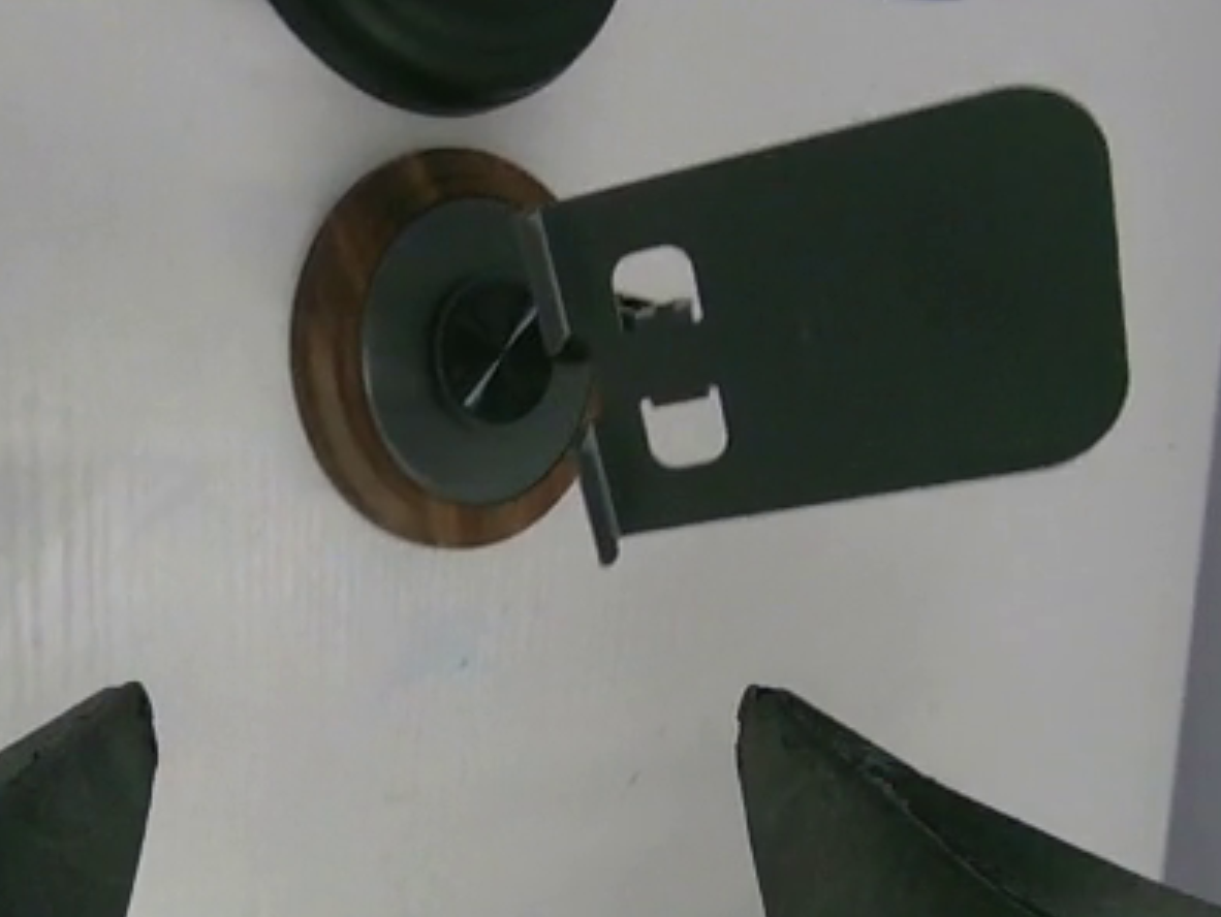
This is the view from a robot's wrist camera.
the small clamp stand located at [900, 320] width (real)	6.2 centimetres.
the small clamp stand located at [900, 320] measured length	15.7 centimetres.
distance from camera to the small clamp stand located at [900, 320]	20.1 centimetres.
